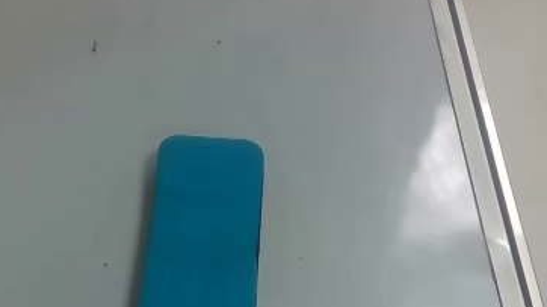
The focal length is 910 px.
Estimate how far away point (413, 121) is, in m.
0.461
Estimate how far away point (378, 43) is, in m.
0.490
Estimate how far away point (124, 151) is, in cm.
45.1
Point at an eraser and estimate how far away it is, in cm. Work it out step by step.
Position in the image: (200, 248)
Endpoints: (146, 245), (259, 254)
Size in pixels = sqrt((259 - 146)**2 + (254 - 245)**2) = 113 px
True size ~ 4.9 cm
Depth = focal length * true size / size in pixels = 910 * 4.9 / 113 = 39.5 cm
